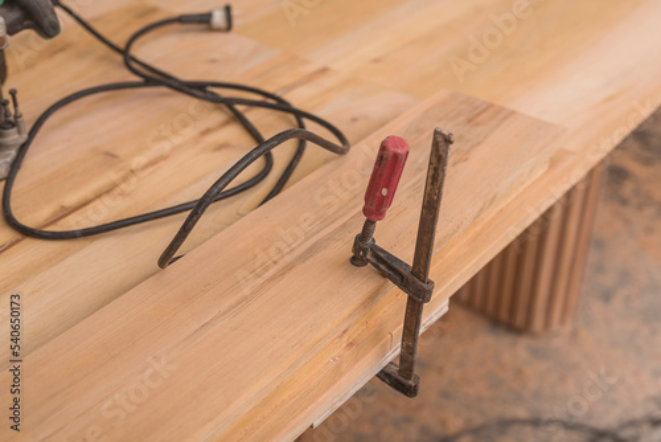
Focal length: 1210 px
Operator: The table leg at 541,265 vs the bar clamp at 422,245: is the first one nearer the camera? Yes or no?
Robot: no
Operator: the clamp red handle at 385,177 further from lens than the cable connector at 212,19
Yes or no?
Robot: no
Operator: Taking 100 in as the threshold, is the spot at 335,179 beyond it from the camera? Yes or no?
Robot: no
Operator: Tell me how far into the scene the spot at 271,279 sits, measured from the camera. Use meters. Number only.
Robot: 1.274
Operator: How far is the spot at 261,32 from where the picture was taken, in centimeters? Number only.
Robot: 177.5
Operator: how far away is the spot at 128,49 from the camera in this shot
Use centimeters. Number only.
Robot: 166.8
